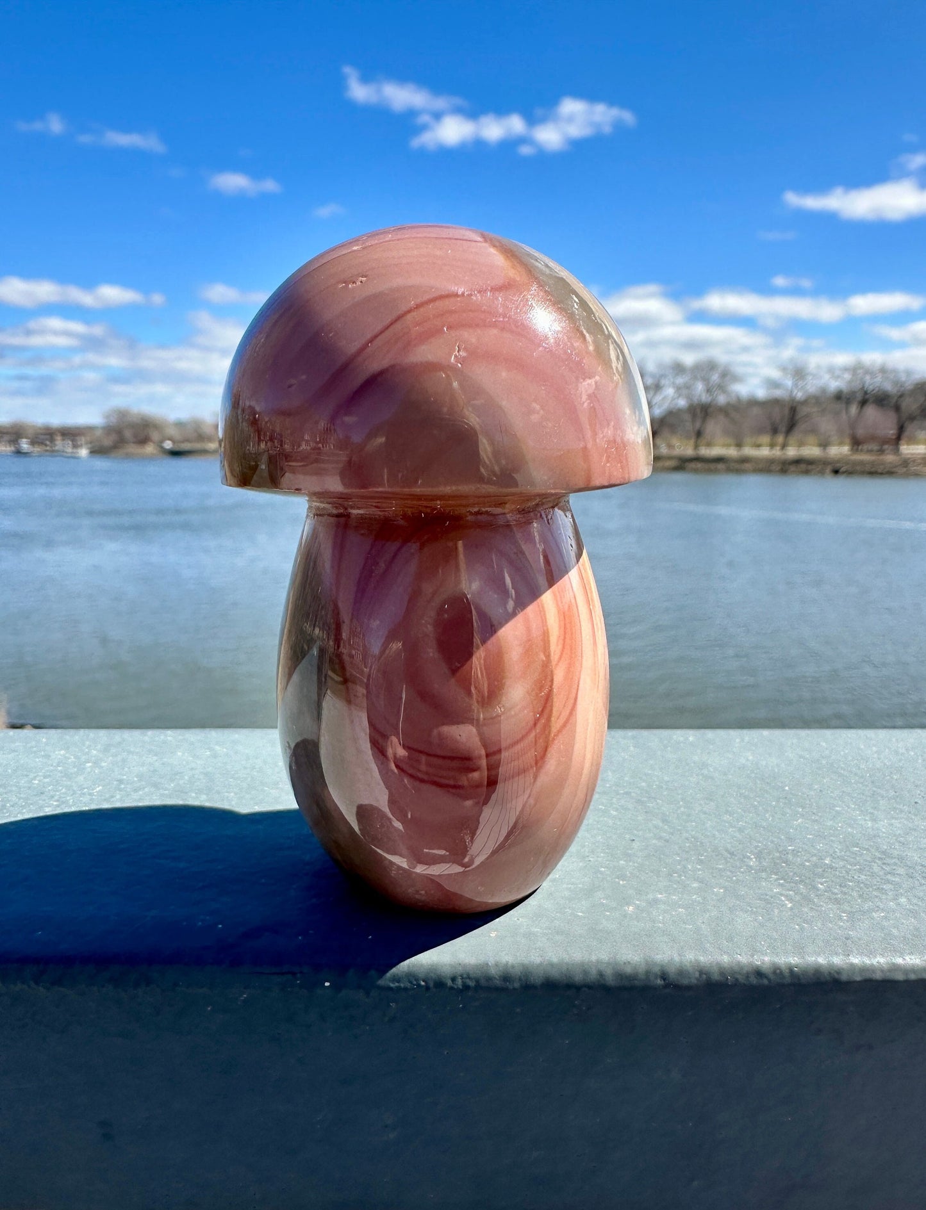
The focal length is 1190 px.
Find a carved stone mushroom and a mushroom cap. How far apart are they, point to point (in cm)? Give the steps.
Carved stone mushroom: at (439, 549), depth ≈ 15.6 cm
Mushroom cap: at (432, 376), depth ≈ 14.5 cm
Offset in the image plane ≈ 2.1 cm
Depth offset = 15.6 - 14.5 = 1.1 cm
Distance = √(offset in the image plane² + depth offset²) = √(2.1² + 1.1²) = 2.4 cm
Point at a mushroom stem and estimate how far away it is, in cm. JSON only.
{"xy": [445, 696], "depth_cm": 15.6}
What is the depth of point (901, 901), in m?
0.176
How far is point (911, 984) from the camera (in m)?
0.159
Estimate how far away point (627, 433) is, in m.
0.157
